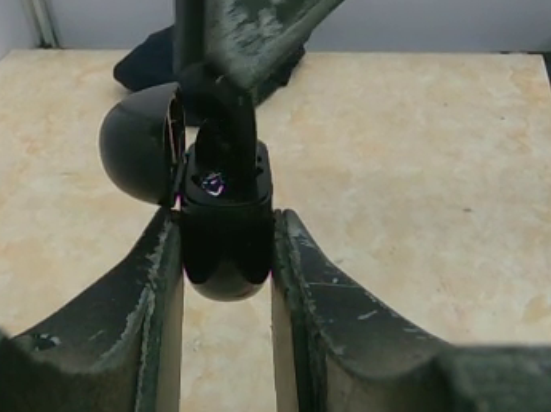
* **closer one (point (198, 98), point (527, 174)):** Point (198, 98).
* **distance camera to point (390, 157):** 23 inches.
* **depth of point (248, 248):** 6 inches.
